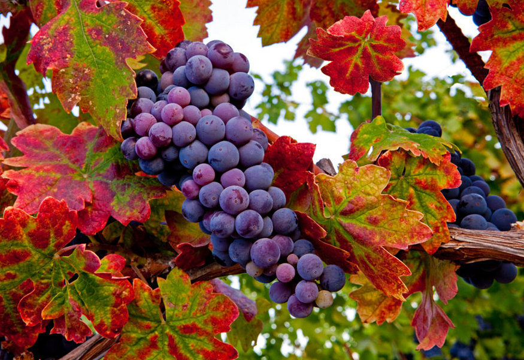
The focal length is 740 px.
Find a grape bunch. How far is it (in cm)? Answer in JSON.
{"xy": [476, 215], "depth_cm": 42.1}
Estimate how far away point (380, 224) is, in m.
0.36
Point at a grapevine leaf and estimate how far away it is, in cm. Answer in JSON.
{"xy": [367, 222], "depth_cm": 36.1}
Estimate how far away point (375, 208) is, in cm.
36.2
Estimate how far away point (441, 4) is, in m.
0.39
